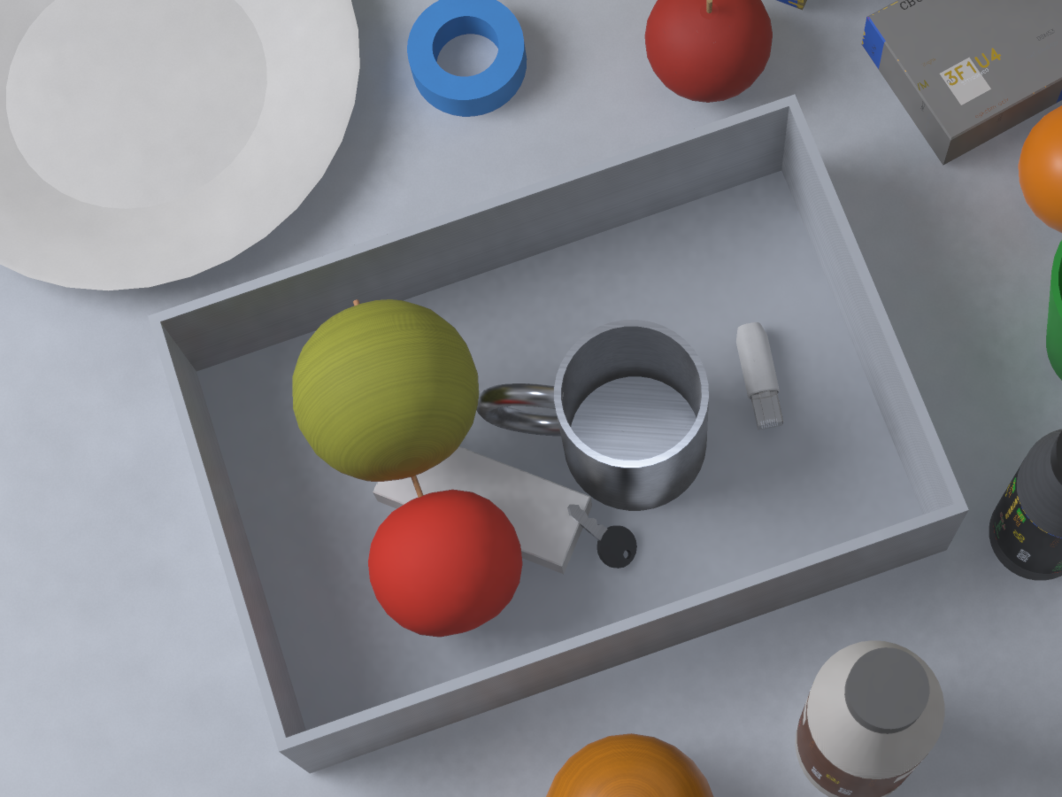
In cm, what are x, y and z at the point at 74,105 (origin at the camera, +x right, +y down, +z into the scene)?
(-22.3, -14.3, 102.5)

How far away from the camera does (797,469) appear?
948 millimetres

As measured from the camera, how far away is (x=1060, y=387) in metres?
0.95

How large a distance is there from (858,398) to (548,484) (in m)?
0.15

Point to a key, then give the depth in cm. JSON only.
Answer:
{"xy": [607, 539], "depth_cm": 93.3}

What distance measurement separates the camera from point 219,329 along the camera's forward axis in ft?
3.10

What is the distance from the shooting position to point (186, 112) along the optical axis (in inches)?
40.16

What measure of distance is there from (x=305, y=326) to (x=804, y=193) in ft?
0.78

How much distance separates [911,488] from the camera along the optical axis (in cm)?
94.2

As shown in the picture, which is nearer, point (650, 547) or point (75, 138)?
point (650, 547)

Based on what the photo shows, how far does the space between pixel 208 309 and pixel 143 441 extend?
9.2 centimetres

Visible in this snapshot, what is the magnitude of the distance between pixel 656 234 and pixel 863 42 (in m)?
0.14

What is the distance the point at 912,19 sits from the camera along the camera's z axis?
3.212 feet

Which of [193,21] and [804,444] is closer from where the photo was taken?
[804,444]

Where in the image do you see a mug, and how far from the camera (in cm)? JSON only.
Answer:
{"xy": [619, 413], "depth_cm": 95.8}

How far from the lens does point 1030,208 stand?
962 millimetres

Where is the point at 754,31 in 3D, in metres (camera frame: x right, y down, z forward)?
(0.103, -0.169, 0.964)

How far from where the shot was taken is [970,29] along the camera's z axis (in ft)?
3.20
